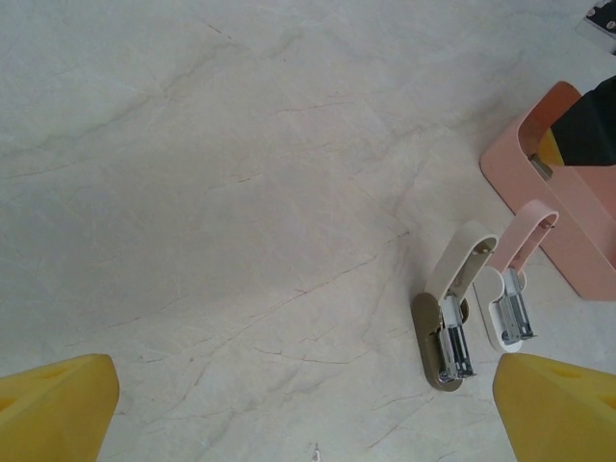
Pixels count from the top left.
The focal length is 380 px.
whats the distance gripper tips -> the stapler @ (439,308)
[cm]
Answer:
17.3 cm
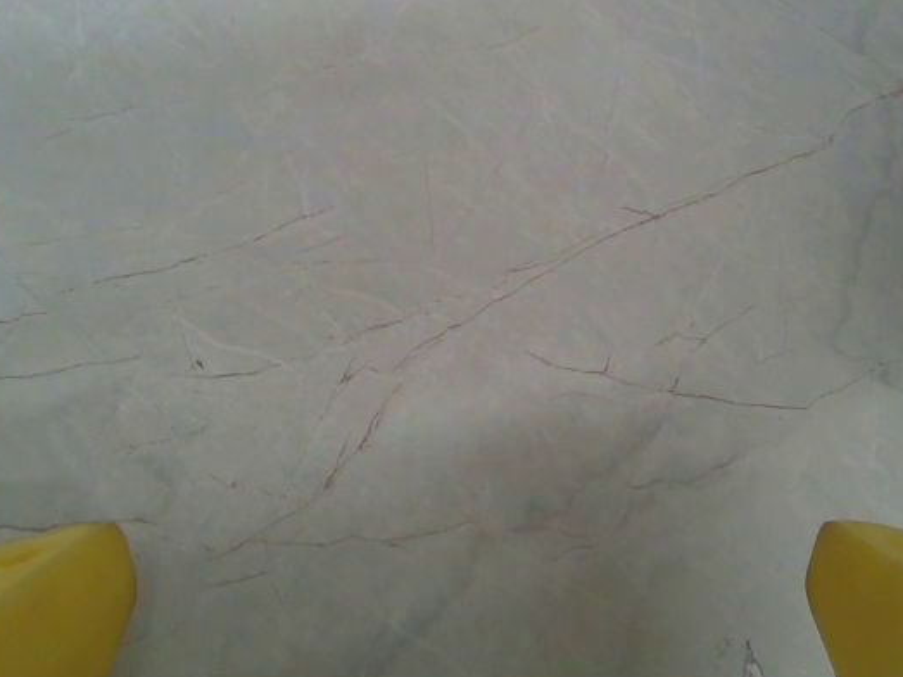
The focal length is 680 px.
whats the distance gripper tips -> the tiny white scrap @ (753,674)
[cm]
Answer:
6.3 cm
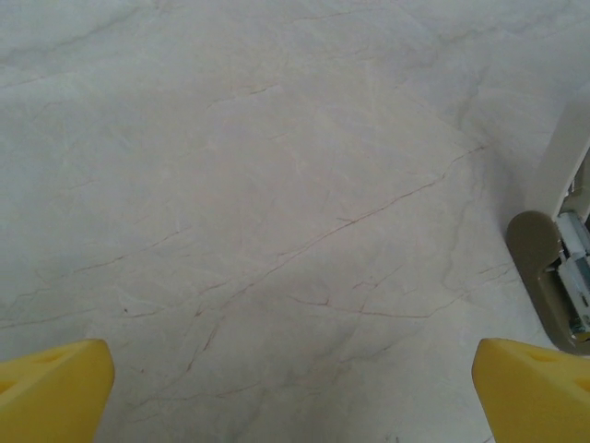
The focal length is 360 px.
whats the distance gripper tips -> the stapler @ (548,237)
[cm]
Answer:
13.3 cm
